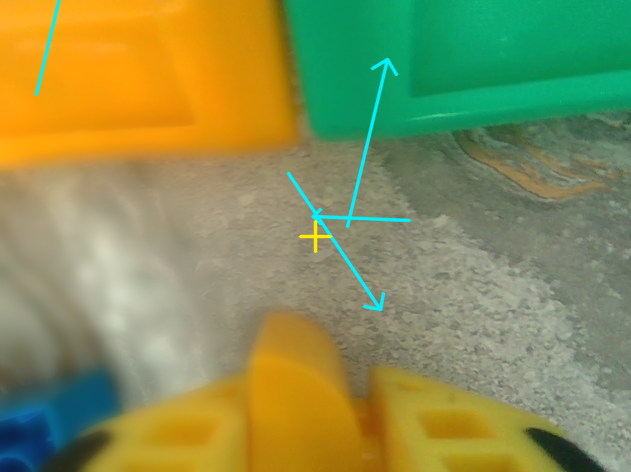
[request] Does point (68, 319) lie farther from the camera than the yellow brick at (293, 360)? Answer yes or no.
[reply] yes
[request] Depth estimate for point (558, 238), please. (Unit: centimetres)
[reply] Close to 9 cm.
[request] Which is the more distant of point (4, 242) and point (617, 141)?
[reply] Point (4, 242), I'd say.
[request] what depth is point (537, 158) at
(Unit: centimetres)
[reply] Roughly 9 cm.
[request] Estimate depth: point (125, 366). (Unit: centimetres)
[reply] Roughly 11 cm.
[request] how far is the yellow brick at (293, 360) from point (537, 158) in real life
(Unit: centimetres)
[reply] I'd say 7 cm.
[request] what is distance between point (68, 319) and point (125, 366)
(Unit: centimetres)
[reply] 2 cm
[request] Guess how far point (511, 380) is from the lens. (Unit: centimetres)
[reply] About 9 cm.
